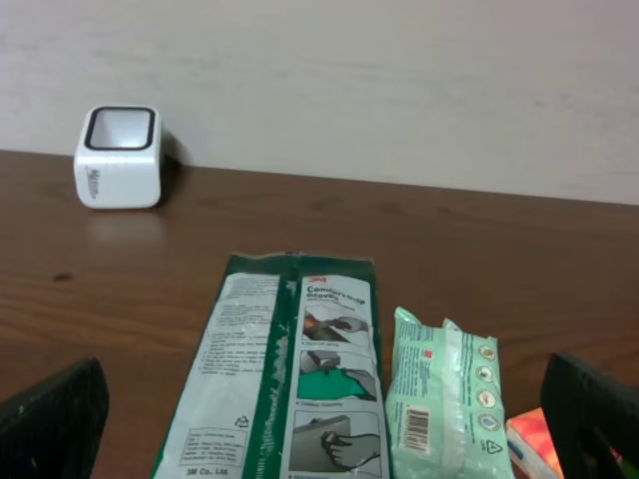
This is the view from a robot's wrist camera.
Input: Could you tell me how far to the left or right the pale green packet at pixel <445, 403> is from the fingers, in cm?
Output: right by 8.1 centimeters
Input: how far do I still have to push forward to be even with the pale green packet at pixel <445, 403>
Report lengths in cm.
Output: approx. 13.6 centimeters
